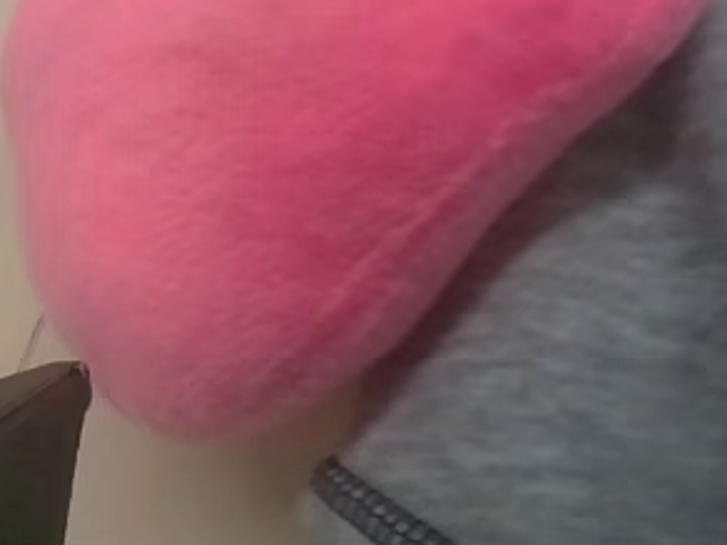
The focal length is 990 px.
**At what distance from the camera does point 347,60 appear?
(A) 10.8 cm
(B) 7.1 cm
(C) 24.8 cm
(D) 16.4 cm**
(A)

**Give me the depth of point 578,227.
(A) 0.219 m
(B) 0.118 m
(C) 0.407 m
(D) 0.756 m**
(B)

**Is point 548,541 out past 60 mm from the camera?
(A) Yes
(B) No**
(A)

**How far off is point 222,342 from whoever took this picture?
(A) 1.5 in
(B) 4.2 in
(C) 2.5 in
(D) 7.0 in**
(B)

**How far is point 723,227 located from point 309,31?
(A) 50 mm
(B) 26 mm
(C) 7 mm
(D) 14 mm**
(A)

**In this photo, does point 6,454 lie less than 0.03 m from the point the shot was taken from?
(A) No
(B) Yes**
(A)

